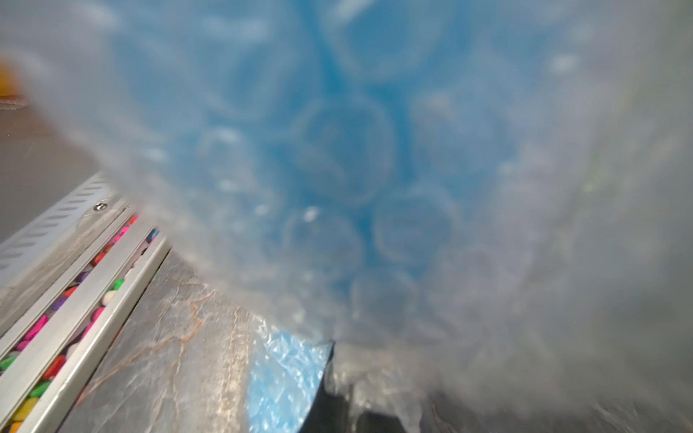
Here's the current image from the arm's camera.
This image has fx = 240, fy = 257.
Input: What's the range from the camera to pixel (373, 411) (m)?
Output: 0.06
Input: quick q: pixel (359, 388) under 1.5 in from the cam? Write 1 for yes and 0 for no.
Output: 0
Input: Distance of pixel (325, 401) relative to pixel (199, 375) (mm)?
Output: 102
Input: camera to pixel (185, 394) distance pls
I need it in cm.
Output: 12
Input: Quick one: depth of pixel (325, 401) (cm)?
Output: 6
